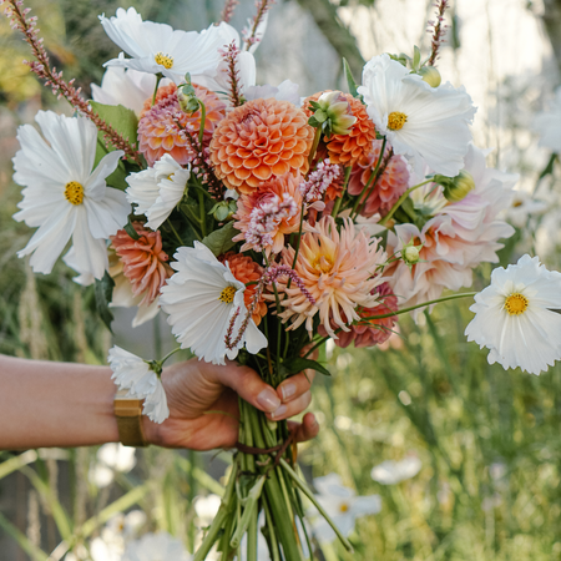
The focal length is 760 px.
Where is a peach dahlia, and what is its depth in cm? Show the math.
Location: (261, 143)
Edges: (215, 167), (307, 120)
Span in pixels = √((307 - 215)² + (167 - 120)²) = 103 px
Real span ≈ 6.6 cm
Depth = focal length · real span / span in pixels = 760 · 6.6 / 103 = 48.7 cm
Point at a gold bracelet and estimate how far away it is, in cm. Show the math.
Location: (130, 420)
Edges: (122, 390), (136, 446)
Span in pixels = √((136 - 122)² + (446 - 390)²) = 58 px
Real span ≈ 5.1 cm
Depth = focal length · real span / span in pixels = 760 · 5.1 / 58 = 66.8 cm
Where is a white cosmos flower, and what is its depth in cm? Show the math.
Location: (66, 192)
Edges: (51, 111), (82, 273)
Span in pixels = √((82 - 51)² + (273 - 111)²) = 165 px
Real span ≈ 11.5 cm
Depth = focal length · real span / span in pixels = 760 · 11.5 / 165 = 53.0 cm
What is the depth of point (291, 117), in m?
0.485
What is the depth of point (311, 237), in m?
0.486
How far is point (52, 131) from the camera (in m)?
0.516
